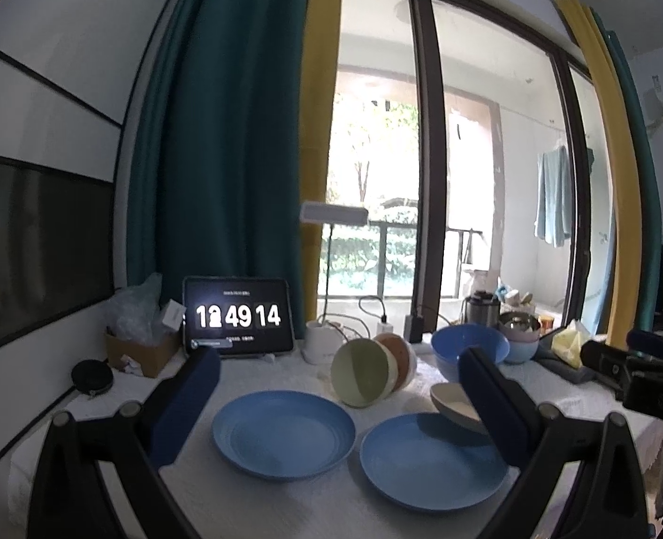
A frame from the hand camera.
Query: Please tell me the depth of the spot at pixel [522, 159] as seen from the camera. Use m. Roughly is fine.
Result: 2.18
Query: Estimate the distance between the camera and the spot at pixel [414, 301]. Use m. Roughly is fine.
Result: 0.88
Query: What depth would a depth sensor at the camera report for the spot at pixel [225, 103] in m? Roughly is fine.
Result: 0.58
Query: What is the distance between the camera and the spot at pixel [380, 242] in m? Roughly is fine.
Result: 2.32
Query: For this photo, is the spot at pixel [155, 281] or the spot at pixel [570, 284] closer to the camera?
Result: spot at pixel [155, 281]
